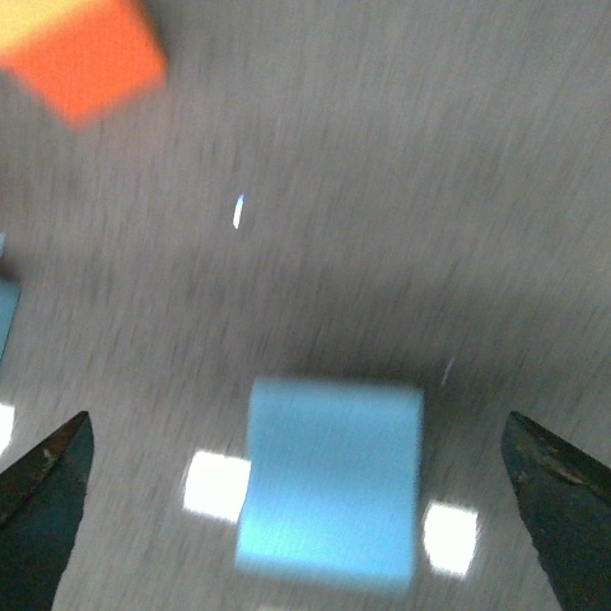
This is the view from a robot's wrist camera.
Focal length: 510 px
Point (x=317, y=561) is 0.065 meters above the table.
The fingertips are 0.125 meters off the table.
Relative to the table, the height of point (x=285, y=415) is 0.062 meters.
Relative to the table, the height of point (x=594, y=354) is 0.000 meters.
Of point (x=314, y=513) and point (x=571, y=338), point (x=571, y=338) is lower.
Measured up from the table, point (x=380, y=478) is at 0.065 meters.
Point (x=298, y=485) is 0.065 meters above the table.
